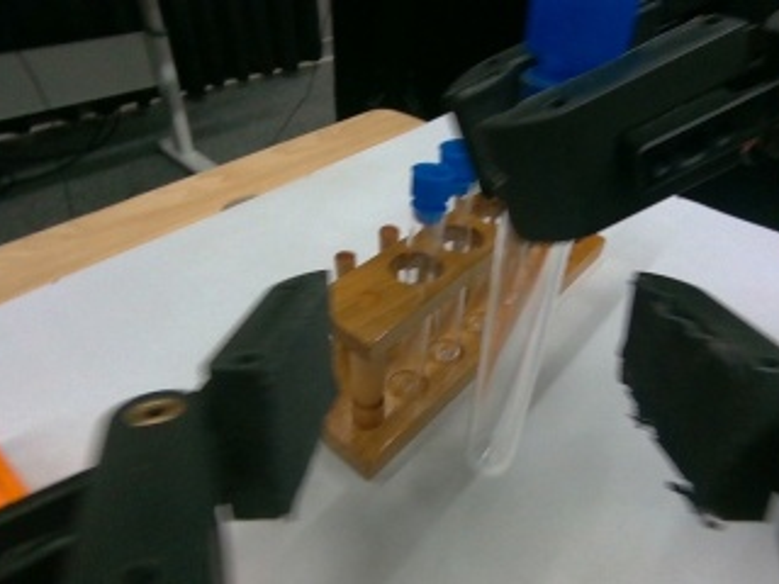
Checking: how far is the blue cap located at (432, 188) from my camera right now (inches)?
7.7 in

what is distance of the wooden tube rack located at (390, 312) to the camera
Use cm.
19.5 cm

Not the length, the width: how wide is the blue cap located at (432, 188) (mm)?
15 mm

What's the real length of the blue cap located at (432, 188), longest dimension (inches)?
0.9 in

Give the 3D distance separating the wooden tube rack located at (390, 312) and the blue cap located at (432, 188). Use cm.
4.8 cm

